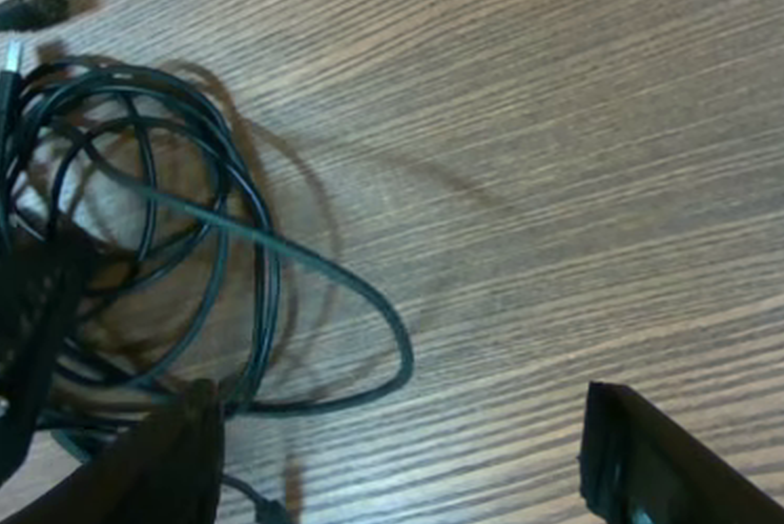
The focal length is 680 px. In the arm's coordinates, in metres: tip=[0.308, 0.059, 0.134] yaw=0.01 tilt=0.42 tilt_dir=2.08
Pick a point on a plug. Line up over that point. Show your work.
Plug: at (34, 9)
Spot straight below the gripper: (503, 243)
Error right in the picture: about -0.186 m
Error up in the picture: about 0.086 m
Picture right, in the arm's axes = (cos(yaw), sin(yaw)) = (cos(0.01), sin(0.01)) = (1.000, 0.010)
Picture up, in the arm's axes = (-sin(yaw), cos(yaw)) = (-0.010, 1.000)
Move = error right * picture right + error up * picture up = -0.186 * (1.000, 0.010) + 0.086 * (-0.010, 1.000) = (-0.187, 0.084) m
New position = tip + move = (0.308, 0.059) + (-0.187, 0.084) = (0.121, 0.143) m
Distance to move = sqrt((-0.187)^2 + 0.084^2) = 0.205 m
Lined up already (within 0.02 m)? 0.205 >= 0.02, so no
